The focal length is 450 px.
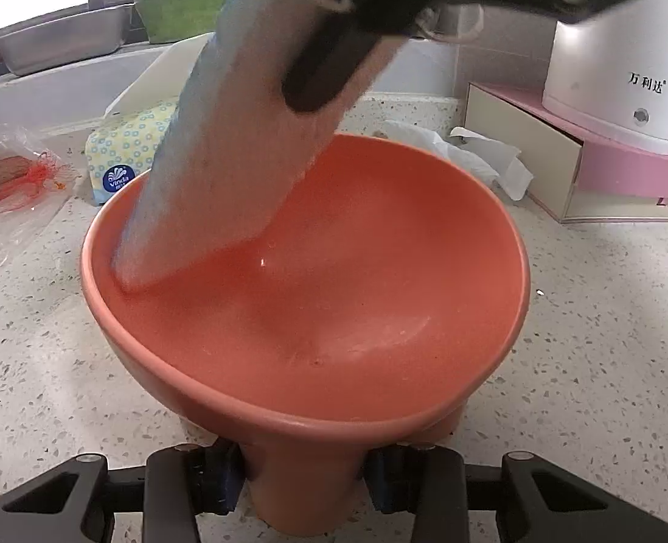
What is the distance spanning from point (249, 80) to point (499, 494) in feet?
0.344

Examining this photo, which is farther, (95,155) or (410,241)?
(95,155)

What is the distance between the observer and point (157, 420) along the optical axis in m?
0.168

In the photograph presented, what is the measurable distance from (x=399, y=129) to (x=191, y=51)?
0.672 feet

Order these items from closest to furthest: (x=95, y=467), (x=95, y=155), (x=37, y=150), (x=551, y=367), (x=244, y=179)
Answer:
(x=95, y=467) → (x=244, y=179) → (x=551, y=367) → (x=95, y=155) → (x=37, y=150)

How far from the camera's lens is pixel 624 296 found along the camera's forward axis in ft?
0.836

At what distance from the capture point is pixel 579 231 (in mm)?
321

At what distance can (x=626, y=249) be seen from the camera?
0.307 m

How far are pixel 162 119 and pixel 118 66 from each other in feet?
0.364

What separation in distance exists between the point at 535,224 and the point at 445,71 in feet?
0.664

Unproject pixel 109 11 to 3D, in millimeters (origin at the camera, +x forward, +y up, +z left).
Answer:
(324, 240, 194)

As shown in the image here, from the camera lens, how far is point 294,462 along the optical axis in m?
0.099

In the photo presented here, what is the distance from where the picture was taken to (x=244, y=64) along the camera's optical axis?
0.285 feet

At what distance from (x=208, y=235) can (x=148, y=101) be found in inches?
9.40

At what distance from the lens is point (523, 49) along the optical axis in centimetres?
42.4

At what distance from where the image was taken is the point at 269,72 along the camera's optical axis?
0.305 ft

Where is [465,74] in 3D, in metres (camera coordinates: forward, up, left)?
(0.432, 0.207, -0.138)

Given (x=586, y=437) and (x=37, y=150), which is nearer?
(x=586, y=437)

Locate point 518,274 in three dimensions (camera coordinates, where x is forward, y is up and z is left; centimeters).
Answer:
(13.2, 0.0, -5.7)

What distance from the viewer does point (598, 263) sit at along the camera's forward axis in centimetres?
28.5

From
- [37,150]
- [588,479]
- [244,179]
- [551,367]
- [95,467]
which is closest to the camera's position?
[95,467]

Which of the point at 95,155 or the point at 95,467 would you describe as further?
the point at 95,155
